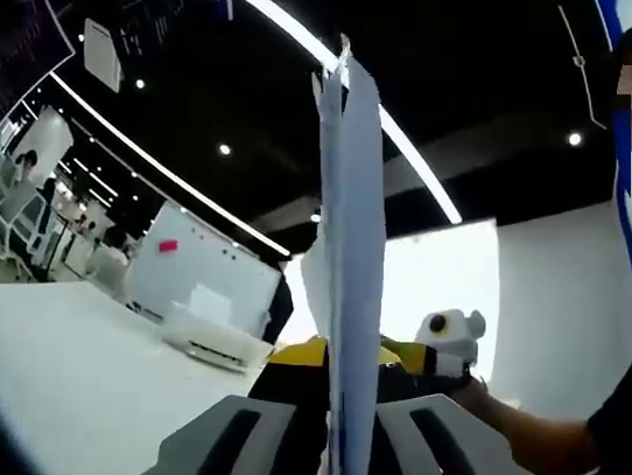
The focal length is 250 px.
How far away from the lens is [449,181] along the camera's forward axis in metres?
2.494

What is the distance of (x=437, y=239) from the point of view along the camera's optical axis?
2.953 meters

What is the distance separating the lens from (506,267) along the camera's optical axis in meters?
2.058

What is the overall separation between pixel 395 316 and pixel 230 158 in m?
3.064

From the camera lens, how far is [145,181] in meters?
4.330

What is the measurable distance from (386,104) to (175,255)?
6.953 ft

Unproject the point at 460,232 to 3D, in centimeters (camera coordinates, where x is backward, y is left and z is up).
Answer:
(-275.3, -183.4, 4.1)

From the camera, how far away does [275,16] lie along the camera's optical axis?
1129 mm

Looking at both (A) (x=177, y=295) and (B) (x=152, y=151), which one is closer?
(A) (x=177, y=295)

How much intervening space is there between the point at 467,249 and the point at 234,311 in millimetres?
2607

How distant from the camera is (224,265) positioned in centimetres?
139.6

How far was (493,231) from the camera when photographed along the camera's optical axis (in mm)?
2381

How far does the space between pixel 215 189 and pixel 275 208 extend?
3.787 feet

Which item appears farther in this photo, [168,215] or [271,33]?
[271,33]

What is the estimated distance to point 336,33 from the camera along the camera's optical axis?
1505mm

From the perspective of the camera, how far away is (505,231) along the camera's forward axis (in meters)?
2.259

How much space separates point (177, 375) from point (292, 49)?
2420mm

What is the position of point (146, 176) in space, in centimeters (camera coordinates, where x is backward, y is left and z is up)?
(-419.0, 363.2, 122.4)

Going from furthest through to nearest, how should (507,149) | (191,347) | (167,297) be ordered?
(507,149)
(167,297)
(191,347)

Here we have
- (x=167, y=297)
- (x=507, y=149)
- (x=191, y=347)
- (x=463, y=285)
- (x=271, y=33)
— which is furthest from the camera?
(x=463, y=285)

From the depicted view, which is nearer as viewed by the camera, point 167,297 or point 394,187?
point 167,297

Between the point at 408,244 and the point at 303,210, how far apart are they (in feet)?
5.458

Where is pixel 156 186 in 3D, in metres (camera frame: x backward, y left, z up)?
(-4.375, 3.430, 1.043)
